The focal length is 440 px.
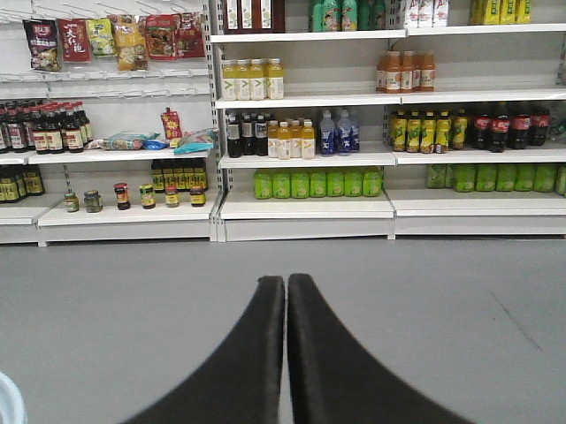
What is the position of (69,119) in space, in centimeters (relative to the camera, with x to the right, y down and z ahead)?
(-108.1, -40.5, 225.3)

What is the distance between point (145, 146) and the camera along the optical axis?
2.254 meters

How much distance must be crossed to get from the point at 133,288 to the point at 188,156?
2.254 ft

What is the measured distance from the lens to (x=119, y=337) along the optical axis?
5.274ft

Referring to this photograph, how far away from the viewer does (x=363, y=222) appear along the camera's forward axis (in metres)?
2.214

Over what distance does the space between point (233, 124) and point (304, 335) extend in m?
2.187

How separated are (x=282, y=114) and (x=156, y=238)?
37.16 inches

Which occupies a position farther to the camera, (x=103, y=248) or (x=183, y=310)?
(x=103, y=248)

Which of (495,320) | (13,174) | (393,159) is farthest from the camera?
(13,174)

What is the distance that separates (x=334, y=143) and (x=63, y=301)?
144.5 cm

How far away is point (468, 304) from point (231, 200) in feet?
4.182

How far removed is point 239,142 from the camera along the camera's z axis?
2264mm

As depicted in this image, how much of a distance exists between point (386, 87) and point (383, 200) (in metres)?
0.586

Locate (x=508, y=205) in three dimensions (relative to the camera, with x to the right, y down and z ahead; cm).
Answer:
(113.7, 3.3, 220.5)

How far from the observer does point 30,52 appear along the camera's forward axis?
7.587 ft

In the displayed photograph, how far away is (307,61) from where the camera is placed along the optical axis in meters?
2.316

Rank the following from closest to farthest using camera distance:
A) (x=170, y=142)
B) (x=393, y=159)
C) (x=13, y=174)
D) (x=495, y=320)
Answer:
(x=495, y=320)
(x=393, y=159)
(x=170, y=142)
(x=13, y=174)

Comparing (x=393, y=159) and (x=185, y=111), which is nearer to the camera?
(x=393, y=159)

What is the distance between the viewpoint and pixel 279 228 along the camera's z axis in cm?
224.8

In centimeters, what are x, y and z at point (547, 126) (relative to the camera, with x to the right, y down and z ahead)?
(139.1, -37.7, 229.6)

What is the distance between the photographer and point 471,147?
2.270 metres

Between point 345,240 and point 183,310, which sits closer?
point 183,310

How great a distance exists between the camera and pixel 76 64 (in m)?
2.347
